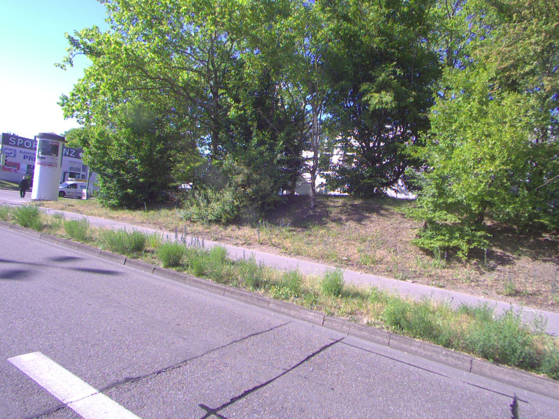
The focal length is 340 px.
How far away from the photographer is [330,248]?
10319 mm

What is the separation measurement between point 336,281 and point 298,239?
5.70 metres

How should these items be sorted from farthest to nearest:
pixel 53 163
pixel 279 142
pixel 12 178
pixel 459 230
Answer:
pixel 12 178
pixel 53 163
pixel 279 142
pixel 459 230

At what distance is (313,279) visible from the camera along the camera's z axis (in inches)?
281

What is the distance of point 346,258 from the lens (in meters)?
10.00

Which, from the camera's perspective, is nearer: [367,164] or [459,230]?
[459,230]

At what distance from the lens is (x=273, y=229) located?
13.0 meters

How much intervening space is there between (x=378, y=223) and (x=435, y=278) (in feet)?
13.1

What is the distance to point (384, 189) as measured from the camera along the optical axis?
49.5ft

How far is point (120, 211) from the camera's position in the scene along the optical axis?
1722 centimetres

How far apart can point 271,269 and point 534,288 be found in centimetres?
621

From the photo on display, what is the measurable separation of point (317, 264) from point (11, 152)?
53651 millimetres

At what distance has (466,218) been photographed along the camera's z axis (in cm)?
1183

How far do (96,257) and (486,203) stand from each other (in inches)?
429

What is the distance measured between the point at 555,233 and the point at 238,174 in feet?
36.9

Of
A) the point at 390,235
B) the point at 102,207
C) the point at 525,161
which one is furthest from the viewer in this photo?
the point at 102,207

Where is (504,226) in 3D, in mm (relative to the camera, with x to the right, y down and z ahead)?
(7277, 532, 10913)

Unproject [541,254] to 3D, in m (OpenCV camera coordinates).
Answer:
(7.18, 1.19, 9.22)

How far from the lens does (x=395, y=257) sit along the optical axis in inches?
392

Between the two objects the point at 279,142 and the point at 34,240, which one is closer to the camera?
the point at 34,240

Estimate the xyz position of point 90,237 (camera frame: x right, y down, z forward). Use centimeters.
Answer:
(-531, 75, 986)

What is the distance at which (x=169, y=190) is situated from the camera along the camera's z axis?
697 inches

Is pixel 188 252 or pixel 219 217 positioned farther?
pixel 219 217
